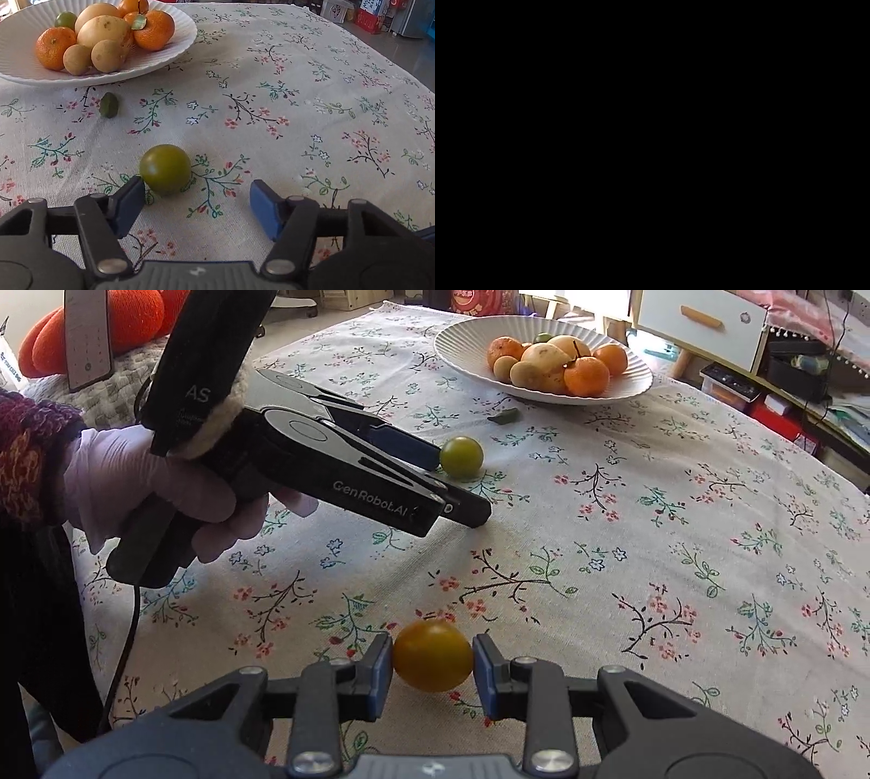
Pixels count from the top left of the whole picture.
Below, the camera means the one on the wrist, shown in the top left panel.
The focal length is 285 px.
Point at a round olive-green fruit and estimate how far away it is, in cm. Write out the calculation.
Pixel: (166, 169)
Edges: (149, 148), (184, 189)
Size in pixels = sqrt((184 - 149)**2 + (189 - 148)**2) = 54 px
Physical size ~ 3.1 cm
Distance = focal length * physical size / size in pixels = 285 * 3.1 / 54 = 16.4 cm
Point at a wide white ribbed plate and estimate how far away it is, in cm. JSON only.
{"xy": [183, 36], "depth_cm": 25.6}
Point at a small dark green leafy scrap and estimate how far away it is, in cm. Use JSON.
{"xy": [108, 106], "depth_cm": 21.9}
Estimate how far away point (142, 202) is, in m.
0.140
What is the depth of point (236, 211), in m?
0.154
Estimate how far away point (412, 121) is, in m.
0.252
